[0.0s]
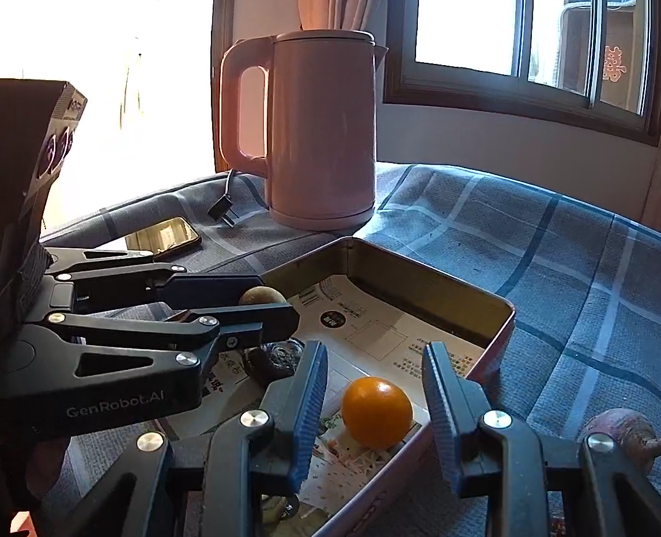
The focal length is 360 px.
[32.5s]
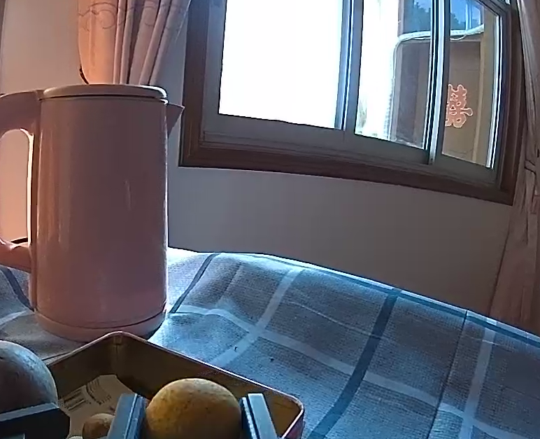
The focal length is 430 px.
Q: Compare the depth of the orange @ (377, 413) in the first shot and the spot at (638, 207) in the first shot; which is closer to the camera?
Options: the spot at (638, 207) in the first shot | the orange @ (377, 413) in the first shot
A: the orange @ (377, 413) in the first shot
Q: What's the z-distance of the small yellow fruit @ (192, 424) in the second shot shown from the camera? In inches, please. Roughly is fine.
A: 4 in
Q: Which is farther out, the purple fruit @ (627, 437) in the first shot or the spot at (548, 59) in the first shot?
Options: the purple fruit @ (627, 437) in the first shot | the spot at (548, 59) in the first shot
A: the spot at (548, 59) in the first shot
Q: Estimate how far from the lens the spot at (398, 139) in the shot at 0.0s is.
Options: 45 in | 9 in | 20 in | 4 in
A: 45 in
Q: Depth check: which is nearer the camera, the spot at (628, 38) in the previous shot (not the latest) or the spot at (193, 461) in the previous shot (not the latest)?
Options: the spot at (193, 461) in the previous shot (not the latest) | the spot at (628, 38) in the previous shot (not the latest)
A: the spot at (193, 461) in the previous shot (not the latest)
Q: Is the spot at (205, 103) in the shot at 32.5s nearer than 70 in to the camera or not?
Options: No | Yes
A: Yes
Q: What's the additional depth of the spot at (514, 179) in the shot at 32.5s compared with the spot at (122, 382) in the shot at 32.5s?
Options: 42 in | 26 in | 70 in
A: 70 in
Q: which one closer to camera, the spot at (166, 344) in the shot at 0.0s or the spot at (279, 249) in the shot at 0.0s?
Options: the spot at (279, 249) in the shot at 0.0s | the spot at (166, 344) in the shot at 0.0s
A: the spot at (166, 344) in the shot at 0.0s
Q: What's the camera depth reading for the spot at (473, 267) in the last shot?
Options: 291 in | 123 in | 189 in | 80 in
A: 80 in
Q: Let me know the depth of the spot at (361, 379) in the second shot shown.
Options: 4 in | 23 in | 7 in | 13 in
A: 13 in
